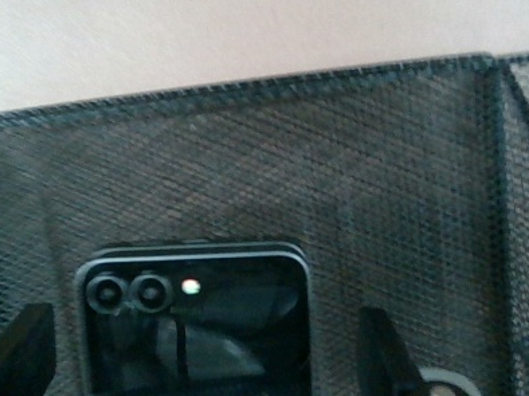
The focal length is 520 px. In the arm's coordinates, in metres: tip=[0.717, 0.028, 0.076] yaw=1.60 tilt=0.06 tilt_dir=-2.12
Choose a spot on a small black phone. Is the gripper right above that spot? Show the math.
Small black phone: pixel (194, 344)
Where the gripper would land: (210, 320)
Error right in the picture ≈ -0.004 m
Error up in the picture ≈ -0.003 m
Picture right, in the arm's axes = (cos(yaw), sin(yaw)) = (cos(1.60), sin(1.60)) = (-0.029, 1.000)
Picture up, in the arm's axes = (-sin(yaw), cos(yaw)) = (-1.000, -0.029)
Move = error right × picture right + error up × picture up = -0.004 × (-0.029, 1.000) + (-0.003) × (-1.000, -0.029) = (0.003, -0.004) m
Goal = tip + move = (0.717, 0.028) + (0.003, -0.004) = (0.720, 0.024) m
Distance to move = √(0.003² + (-0.004)²) = 0.005 m
Lined up (within 0.02 m)? 0.005 < 0.02, so yes
